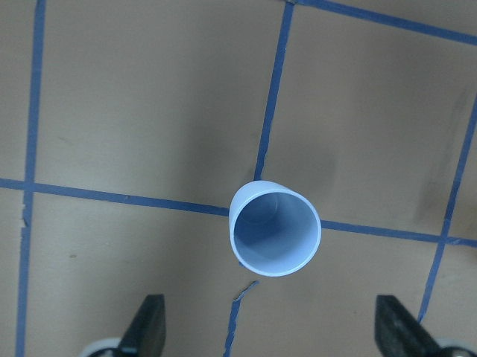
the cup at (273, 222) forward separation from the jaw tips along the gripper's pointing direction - 23 centimetres.
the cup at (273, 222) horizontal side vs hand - Right.
